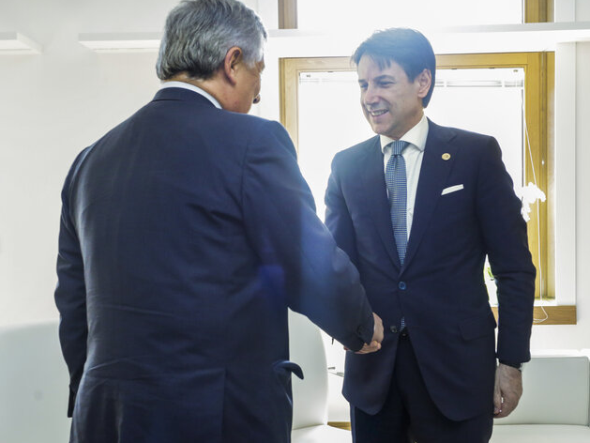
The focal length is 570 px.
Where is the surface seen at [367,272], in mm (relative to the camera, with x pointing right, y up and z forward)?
(179, -127, 1401)

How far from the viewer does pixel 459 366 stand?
132cm

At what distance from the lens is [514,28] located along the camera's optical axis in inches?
107

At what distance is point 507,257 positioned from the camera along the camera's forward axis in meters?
1.32

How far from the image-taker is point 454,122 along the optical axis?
317cm

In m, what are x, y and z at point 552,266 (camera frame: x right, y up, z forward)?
(1.45, -0.25, 3.21)

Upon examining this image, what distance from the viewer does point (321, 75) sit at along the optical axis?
10.6 ft

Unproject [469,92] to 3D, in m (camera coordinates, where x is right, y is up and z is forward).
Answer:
(0.98, 0.73, 3.18)

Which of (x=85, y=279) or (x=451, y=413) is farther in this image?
(x=451, y=413)

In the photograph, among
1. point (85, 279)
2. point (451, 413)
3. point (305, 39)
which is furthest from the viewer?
point (305, 39)

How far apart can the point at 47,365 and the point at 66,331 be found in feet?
2.30

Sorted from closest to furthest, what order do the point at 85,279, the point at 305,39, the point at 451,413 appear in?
the point at 85,279 → the point at 451,413 → the point at 305,39

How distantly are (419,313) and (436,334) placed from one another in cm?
6

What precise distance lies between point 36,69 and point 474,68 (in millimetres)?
2440

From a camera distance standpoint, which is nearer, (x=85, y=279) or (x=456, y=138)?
(x=85, y=279)

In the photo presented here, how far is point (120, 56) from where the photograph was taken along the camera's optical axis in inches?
122

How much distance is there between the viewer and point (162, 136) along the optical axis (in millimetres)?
907

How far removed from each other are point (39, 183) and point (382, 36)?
2.38m

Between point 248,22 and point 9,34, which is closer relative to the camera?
point 248,22

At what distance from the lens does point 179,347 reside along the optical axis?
872 mm

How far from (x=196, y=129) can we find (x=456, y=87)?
258 cm

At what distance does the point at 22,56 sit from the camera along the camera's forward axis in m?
3.11

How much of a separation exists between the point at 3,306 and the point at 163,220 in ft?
8.97
